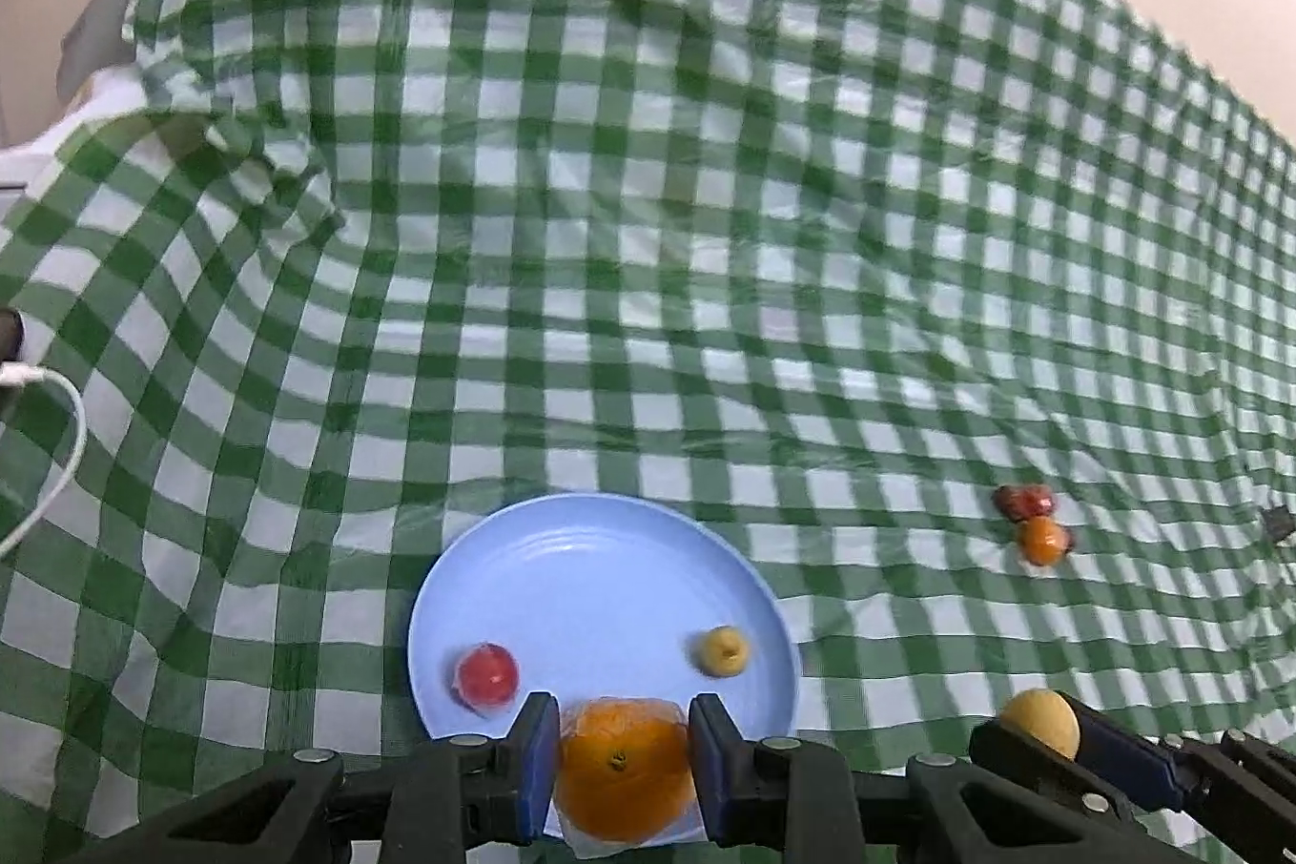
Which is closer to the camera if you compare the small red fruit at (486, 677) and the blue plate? the small red fruit
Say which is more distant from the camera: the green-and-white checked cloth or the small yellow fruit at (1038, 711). the green-and-white checked cloth
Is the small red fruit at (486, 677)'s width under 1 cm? no
